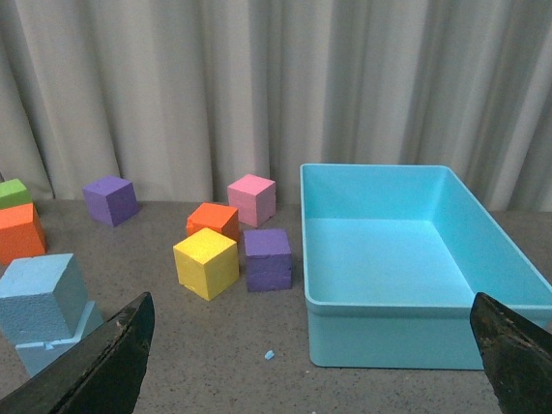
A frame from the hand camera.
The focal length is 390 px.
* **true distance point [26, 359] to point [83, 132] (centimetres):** 41.9
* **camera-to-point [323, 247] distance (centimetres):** 60.4
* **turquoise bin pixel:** [403, 312]
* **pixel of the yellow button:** not found
